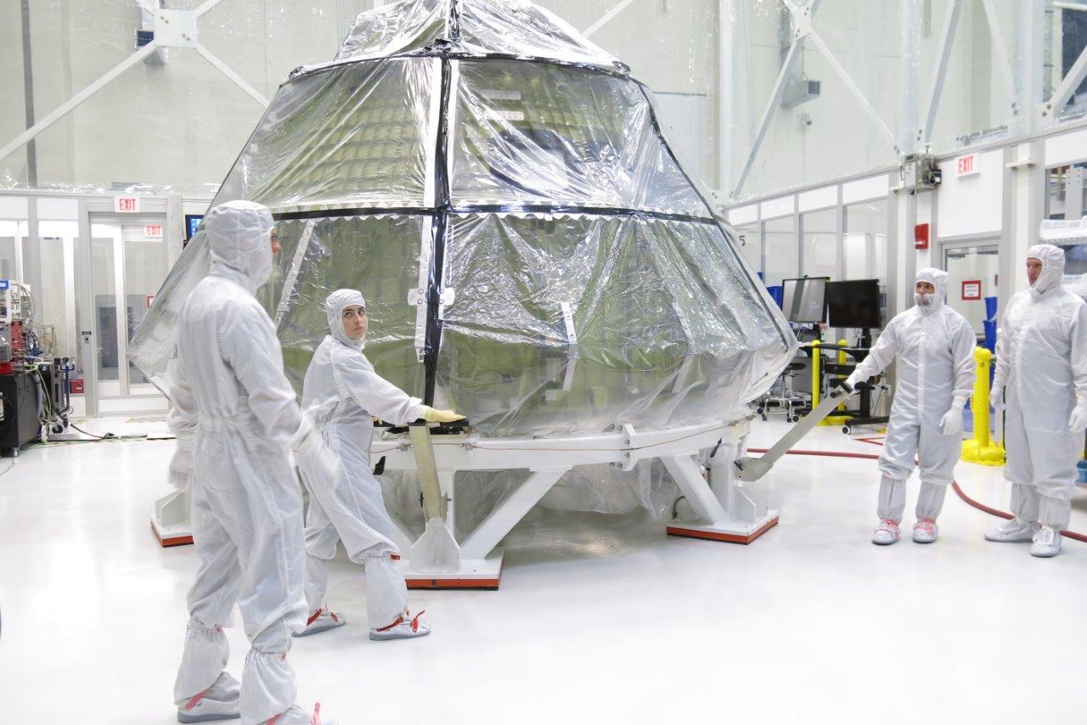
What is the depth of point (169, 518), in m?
5.43
